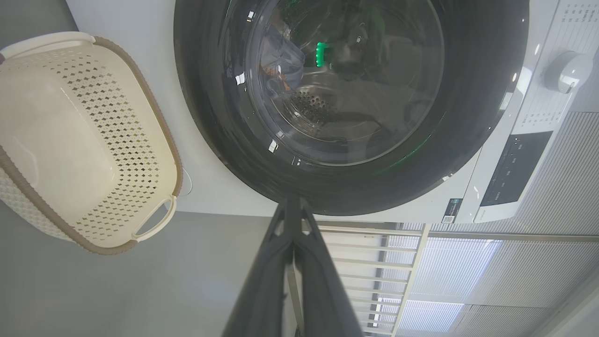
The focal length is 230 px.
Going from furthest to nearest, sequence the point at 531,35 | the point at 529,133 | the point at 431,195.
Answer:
the point at 431,195 → the point at 529,133 → the point at 531,35

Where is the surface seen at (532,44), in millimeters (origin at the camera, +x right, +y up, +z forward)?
(298, 155, 273)

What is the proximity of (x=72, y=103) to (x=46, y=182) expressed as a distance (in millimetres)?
139

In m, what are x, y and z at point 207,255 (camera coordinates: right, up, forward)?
(-0.307, -0.306, 0.754)

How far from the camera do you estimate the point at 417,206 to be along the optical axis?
0.44 metres

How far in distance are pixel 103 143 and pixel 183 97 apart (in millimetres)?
224

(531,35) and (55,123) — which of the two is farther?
(55,123)

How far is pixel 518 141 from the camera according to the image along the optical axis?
0.34m

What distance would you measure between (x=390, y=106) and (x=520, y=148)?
0.717ft

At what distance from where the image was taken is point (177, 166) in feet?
1.49

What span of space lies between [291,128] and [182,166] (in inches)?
9.91

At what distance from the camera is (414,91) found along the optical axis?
33.2 centimetres

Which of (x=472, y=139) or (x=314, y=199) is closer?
(x=472, y=139)

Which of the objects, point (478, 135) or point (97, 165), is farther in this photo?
point (97, 165)

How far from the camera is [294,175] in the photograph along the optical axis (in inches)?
15.91

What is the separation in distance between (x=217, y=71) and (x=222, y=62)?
0.01 meters

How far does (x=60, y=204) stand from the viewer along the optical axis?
1.186 feet

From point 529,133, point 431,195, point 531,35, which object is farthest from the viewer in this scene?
point 431,195

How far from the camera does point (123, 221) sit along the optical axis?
0.39m

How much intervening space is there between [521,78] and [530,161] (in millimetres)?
151

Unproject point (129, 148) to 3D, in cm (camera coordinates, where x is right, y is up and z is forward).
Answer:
(-33.4, 3.2, 44.0)

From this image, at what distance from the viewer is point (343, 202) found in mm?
408

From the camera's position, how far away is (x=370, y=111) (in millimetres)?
373
